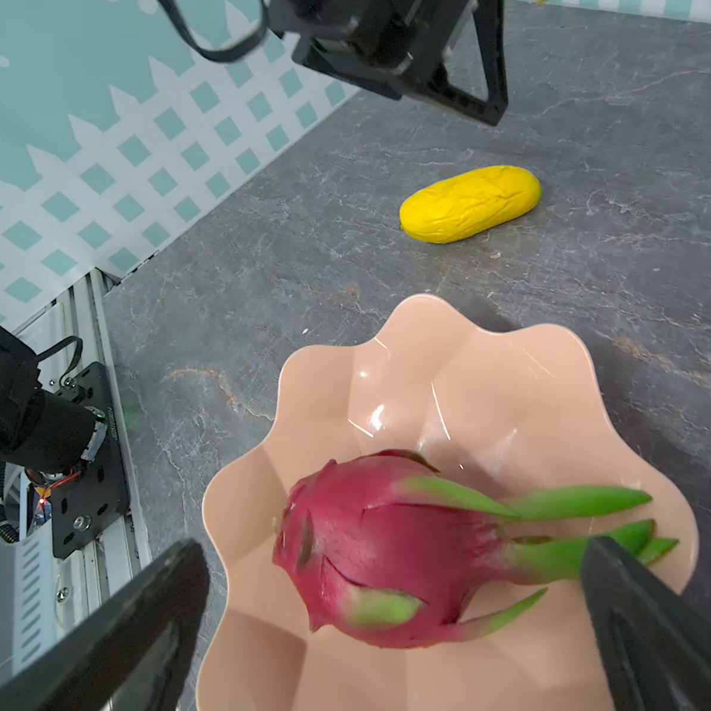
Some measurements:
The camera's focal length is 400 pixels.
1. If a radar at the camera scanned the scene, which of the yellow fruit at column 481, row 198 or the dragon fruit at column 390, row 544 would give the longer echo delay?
The yellow fruit.
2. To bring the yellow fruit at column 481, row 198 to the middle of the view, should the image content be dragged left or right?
Left.
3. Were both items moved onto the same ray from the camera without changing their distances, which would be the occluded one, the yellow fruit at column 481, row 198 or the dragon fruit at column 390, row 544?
The yellow fruit.
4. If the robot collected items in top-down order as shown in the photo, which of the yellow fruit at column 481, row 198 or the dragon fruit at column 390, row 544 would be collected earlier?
The yellow fruit.
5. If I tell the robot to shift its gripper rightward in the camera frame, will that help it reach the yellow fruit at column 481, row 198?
Yes.
